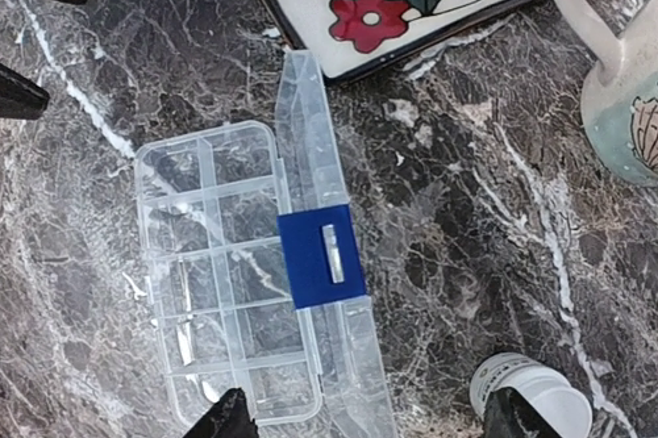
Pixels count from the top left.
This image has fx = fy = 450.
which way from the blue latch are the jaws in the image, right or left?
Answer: right
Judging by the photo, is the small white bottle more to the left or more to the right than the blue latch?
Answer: right
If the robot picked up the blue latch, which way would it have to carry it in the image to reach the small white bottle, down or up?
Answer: down
